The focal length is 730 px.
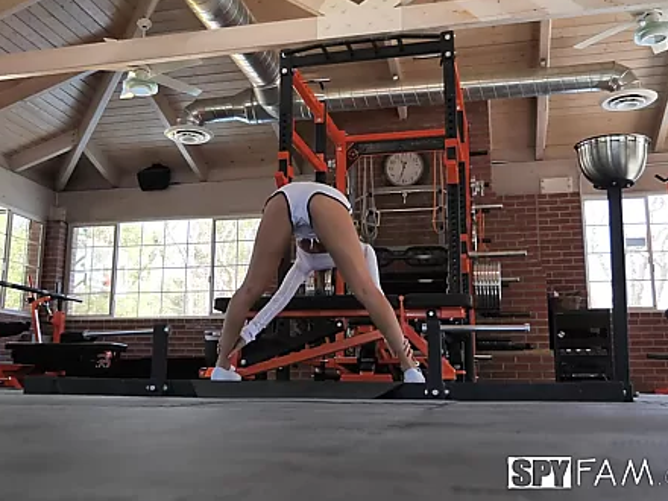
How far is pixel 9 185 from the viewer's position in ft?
28.4

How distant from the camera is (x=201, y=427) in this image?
105cm

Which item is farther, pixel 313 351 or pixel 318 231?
pixel 313 351

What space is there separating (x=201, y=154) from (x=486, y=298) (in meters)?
4.30

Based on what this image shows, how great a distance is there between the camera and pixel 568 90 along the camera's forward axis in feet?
22.5

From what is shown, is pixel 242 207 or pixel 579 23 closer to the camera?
pixel 579 23

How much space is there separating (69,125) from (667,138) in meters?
6.87

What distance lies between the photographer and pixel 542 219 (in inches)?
310

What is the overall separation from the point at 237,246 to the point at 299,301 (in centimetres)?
516

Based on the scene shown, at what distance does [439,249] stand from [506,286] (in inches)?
42.6

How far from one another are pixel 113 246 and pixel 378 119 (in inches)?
151

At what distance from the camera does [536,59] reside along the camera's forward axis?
7242 millimetres

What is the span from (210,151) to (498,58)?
3.66 meters

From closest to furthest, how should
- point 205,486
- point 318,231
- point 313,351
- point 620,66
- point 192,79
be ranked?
1. point 205,486
2. point 318,231
3. point 313,351
4. point 620,66
5. point 192,79

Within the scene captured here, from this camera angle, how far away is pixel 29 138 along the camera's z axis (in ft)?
28.2

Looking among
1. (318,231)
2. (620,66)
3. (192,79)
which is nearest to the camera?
(318,231)

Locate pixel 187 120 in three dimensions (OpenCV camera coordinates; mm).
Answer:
(-1546, -1369, 7648)

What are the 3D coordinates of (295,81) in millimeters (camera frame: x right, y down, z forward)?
(-261, -1139, 4890)

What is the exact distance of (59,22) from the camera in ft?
23.2

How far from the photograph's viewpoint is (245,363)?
386 cm

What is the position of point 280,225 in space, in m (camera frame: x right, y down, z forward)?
(-0.21, -0.10, 2.78)

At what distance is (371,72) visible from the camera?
7.60 meters
